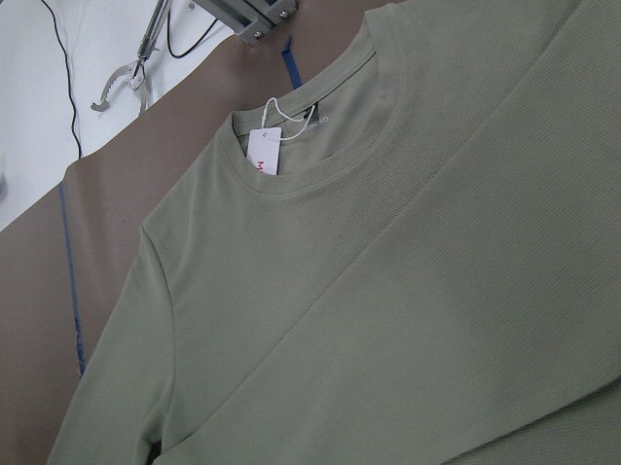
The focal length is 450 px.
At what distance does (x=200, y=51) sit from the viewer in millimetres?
670

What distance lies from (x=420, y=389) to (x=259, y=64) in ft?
1.11

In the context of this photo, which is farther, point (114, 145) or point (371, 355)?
point (114, 145)

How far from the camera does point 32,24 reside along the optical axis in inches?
38.67

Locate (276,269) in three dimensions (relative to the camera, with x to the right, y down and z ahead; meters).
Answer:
(-0.031, 0.034, 0.412)

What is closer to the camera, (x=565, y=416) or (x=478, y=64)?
(x=565, y=416)

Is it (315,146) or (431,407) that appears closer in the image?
(431,407)

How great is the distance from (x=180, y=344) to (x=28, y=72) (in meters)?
0.83

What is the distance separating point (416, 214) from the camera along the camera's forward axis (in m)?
0.34

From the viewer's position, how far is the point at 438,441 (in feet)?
1.03

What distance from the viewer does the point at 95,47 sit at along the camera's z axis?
830 mm

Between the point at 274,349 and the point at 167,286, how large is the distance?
159 mm

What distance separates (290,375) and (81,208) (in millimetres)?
391

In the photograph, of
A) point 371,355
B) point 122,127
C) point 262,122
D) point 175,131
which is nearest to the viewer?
point 371,355

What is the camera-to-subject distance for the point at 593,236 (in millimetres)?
280

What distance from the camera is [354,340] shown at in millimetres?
360

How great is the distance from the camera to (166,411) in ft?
1.51

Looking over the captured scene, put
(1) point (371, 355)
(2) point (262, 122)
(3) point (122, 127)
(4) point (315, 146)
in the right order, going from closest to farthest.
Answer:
(1) point (371, 355)
(4) point (315, 146)
(2) point (262, 122)
(3) point (122, 127)

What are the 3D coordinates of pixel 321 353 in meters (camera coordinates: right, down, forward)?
(0.009, 0.101, 0.376)

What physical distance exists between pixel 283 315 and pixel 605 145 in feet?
0.90

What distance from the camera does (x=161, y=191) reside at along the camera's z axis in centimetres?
51.6

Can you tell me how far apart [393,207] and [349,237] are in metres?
0.04

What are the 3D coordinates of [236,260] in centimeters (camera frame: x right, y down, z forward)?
(-7.3, 2.7, 44.1)
